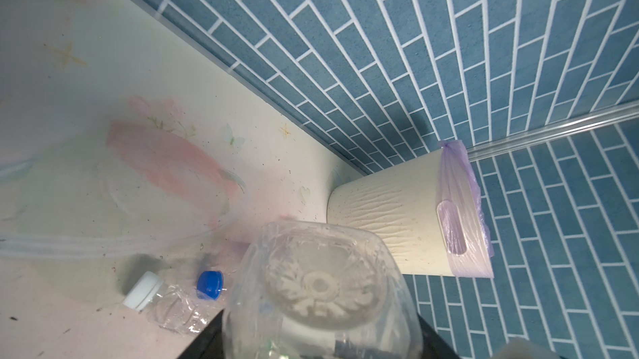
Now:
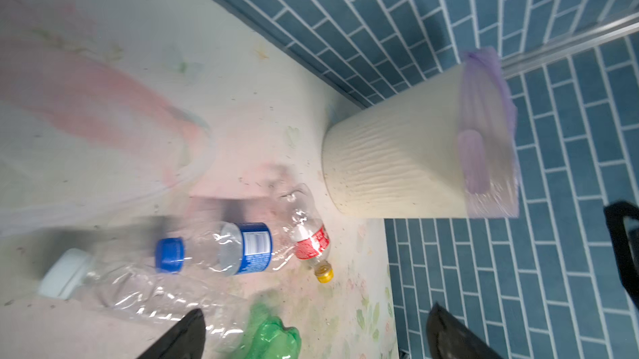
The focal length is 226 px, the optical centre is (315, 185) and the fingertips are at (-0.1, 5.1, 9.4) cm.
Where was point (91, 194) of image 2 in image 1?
[161, 231]
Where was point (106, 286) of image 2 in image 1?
[159, 306]
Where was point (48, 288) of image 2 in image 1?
[130, 301]
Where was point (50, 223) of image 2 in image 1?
[134, 250]
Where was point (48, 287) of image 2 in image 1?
[131, 299]
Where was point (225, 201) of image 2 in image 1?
[249, 244]
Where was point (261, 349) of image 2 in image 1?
out of view
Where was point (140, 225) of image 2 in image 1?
[189, 258]
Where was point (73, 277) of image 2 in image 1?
[148, 294]
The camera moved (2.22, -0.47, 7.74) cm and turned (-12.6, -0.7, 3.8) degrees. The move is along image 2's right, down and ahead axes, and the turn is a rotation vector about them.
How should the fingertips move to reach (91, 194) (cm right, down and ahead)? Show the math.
In image 1: (161, 231)
Lens distortion: small
Corrected for the turn = (161, 231) rotated by (12.6, 0.7, -3.8) degrees = (170, 190)
Shift in x = 170 - 91 = 79 px
Pixels from centre = 170 - 315 = -145 px
Depth = (focal length · move right - pixels from centre · move ahead) / shift = (226 · 2.22 - (-145) · 7.74) / 79 = (501.72 - (-1122.3)) / 79 = 1624.02 / 79 = 20.6 cm
Right of the camera ≈ -20.4 cm
Down from the camera ≈ 0.6 cm
Offset = (right, down, depth) - fingertips = (-20.4, 0.6, 20.6) - (-0.1, 5.1, 9.4) = (-20.3, -4.5, 11.2) cm
Is that point where the fingertips would close? no
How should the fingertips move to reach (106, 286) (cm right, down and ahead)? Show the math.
In image 1: (159, 306)
Lens distortion: small
Corrected for the turn = (159, 306) rotated by (12.6, 0.7, -3.8) degrees = (183, 256)
Shift in x = 183 - 106 = 77 px
Pixels from centre = 183 - 315 = -132 px
Depth = (focal length · move right - pixels from centre · move ahead) / shift = (226 · 2.22 - (-132) · 7.74) / 77 = (501.72 - (-1021.68)) / 77 = 1523.4 / 77 = 19.8 cm
Right of the camera ≈ -18.3 cm
Down from the camera ≈ 8.1 cm
Offset = (right, down, depth) - fingertips = (-18.3, 8.1, 19.8) - (-0.1, 5.1, 9.4) = (-18.2, 3.0, 10.4) cm
Is that point where the fingertips would close? no
